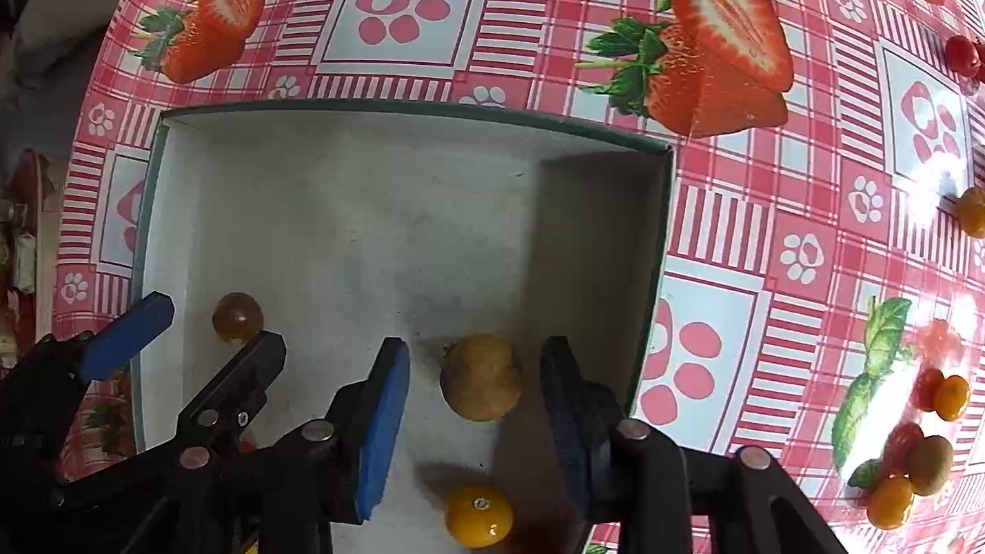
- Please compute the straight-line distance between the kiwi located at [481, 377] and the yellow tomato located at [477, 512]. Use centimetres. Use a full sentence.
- As the crow flies, the kiwi located at [481, 377] to the yellow tomato located at [477, 512] is 5 cm.
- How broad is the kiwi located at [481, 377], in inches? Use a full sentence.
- To fit around the kiwi located at [481, 377], the fingers should spread 1 in.
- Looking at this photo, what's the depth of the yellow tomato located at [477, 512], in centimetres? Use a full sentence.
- From where the picture was taken, the yellow tomato located at [477, 512] is about 12 cm away.
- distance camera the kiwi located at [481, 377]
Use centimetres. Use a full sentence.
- The kiwi located at [481, 377] is at a depth of 12 cm.
